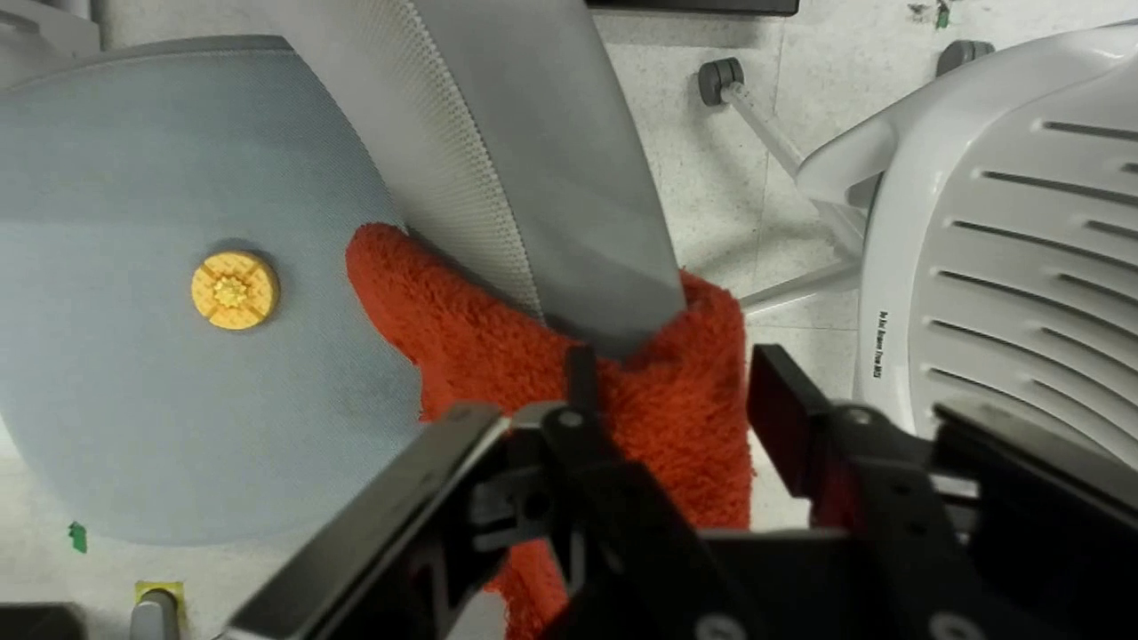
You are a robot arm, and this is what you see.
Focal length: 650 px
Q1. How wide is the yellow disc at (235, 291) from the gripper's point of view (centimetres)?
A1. It's about 7.5 centimetres across.

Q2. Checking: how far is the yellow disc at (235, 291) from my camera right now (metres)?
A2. About 0.593 metres.

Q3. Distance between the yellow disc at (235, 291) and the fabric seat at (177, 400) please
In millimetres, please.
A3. That's roughly 131 millimetres.

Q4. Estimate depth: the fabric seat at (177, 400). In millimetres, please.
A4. 627 millimetres, roughly.

